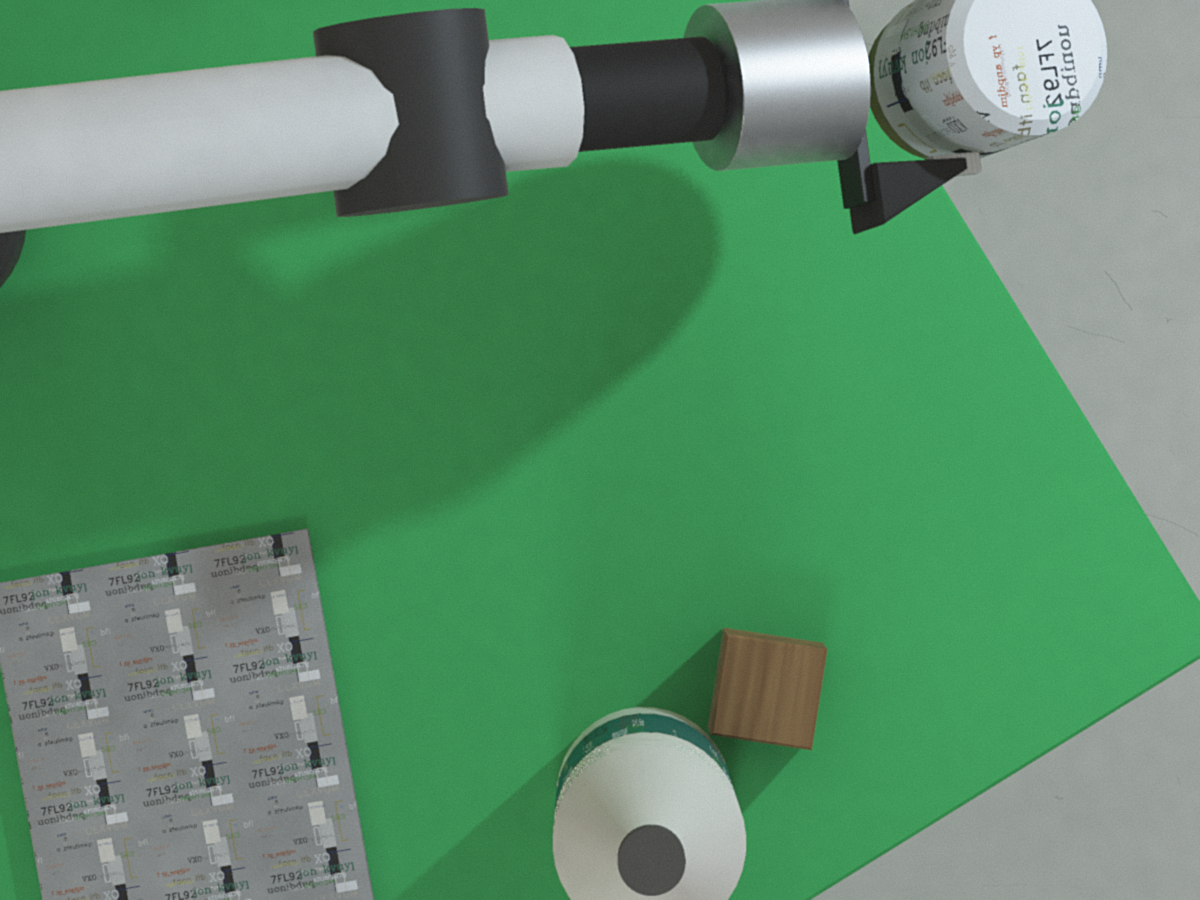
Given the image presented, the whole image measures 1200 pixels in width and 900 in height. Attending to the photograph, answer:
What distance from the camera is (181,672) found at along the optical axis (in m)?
2.383

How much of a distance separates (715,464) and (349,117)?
423mm

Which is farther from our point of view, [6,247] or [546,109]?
[6,247]

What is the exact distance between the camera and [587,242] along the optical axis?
7.833 feet

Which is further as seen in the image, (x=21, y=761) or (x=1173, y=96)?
(x=1173, y=96)

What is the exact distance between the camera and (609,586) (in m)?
2.392

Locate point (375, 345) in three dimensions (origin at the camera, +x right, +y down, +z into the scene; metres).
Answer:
(-0.113, -0.052, 2.389)

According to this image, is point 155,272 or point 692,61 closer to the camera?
point 692,61

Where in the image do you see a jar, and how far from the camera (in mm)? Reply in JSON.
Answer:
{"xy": [984, 72], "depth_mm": 2117}

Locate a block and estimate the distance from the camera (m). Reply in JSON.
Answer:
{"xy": [767, 688], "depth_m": 2.342}

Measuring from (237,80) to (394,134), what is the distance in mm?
75

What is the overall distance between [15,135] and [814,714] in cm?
58.6

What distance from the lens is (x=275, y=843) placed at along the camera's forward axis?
2.385 metres

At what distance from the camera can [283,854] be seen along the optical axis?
2385 millimetres

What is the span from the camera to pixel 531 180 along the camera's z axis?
7.831 feet

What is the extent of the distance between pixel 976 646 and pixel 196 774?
1.302 feet

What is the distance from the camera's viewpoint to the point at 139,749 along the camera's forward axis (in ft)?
7.821

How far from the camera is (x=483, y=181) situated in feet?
6.746

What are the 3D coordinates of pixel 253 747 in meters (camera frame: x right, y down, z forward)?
(-0.174, 0.149, 2.384)
